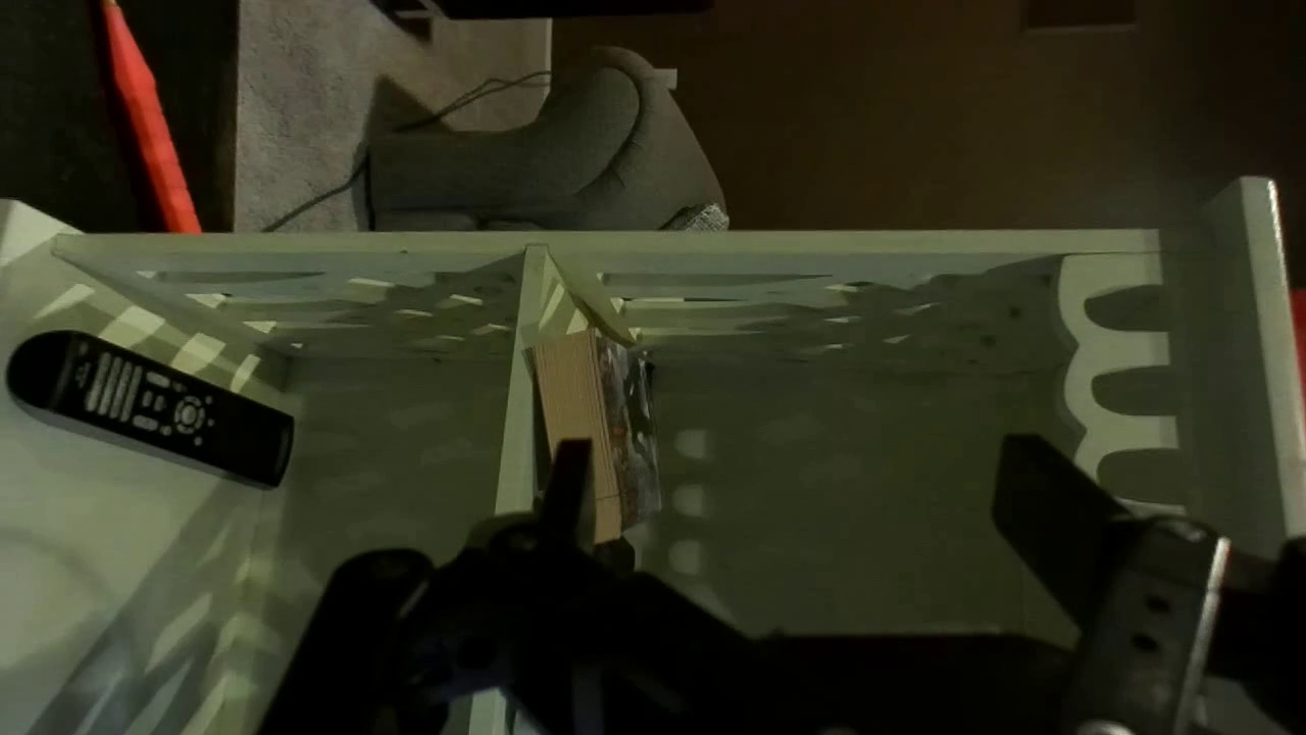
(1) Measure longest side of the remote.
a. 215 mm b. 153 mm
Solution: a. 215 mm
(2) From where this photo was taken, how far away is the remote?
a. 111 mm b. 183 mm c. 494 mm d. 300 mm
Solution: c. 494 mm
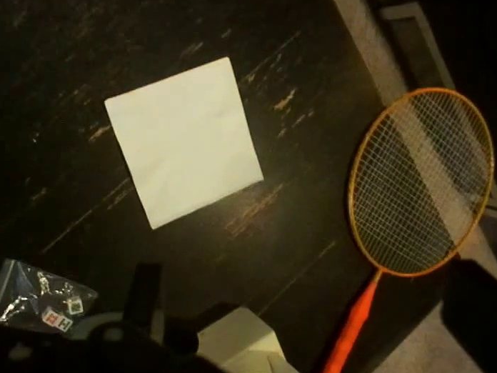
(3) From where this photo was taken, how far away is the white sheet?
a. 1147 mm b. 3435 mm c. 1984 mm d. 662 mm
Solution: d. 662 mm
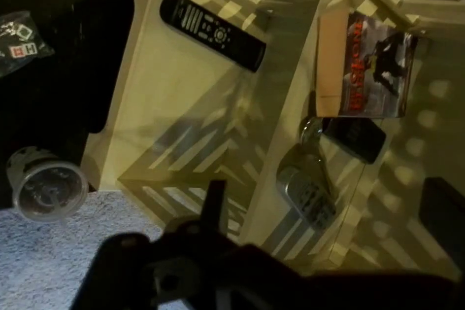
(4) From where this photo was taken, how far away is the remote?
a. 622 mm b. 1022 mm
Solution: a. 622 mm
